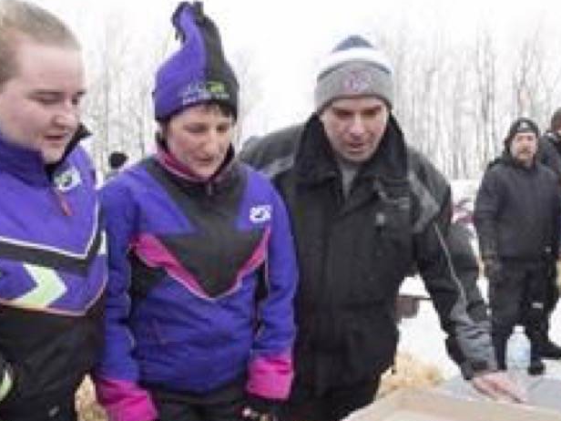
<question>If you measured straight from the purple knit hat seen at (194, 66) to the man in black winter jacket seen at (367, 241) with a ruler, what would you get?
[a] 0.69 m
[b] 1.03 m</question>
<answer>a</answer>
